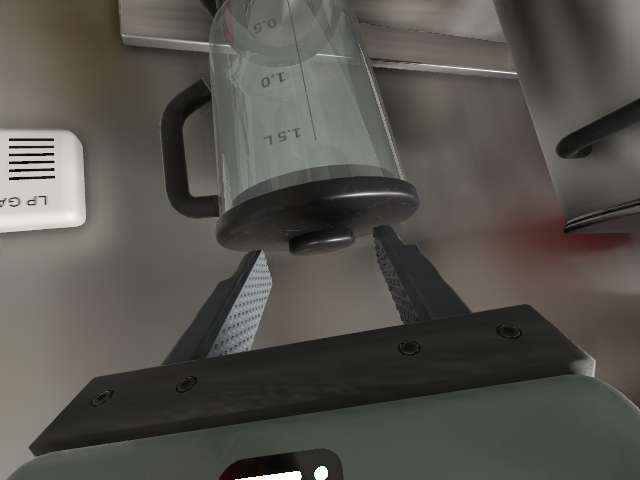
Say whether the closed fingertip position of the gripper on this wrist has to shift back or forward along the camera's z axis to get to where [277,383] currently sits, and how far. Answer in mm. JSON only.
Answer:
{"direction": "back", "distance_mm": 122}

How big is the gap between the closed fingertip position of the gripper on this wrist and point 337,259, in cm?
22.0

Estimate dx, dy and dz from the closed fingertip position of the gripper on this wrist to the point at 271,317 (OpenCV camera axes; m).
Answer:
(-0.058, 0.082, 0.177)

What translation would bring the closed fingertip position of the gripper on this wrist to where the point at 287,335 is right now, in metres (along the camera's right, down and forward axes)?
(-0.039, 0.104, 0.178)

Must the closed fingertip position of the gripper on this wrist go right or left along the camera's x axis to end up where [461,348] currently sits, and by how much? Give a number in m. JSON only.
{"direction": "right", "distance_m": 0.028}

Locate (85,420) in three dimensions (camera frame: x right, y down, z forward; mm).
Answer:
(-50, 39, 65)

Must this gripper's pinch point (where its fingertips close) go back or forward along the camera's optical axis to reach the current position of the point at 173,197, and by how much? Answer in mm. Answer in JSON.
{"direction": "forward", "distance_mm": 53}

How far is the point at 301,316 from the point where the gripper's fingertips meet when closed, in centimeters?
20.7

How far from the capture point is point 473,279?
18.29 inches

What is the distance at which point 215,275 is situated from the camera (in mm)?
354

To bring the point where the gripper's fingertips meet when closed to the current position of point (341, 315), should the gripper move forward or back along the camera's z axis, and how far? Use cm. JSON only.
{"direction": "forward", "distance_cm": 20.3}

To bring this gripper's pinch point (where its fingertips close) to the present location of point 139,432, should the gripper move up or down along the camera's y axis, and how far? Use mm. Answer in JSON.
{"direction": "down", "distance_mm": 28}

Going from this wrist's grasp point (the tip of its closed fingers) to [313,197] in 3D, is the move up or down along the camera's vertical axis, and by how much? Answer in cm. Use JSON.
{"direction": "up", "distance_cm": 3.2}

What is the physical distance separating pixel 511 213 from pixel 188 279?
514mm

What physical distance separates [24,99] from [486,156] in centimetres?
64.5

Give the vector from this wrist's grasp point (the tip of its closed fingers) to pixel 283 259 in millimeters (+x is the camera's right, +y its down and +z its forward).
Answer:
(-46, 15, 197)

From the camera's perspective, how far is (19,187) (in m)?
0.28

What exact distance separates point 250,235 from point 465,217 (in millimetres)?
402

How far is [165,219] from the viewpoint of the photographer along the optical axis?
1.151 feet

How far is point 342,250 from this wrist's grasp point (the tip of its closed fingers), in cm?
22.6
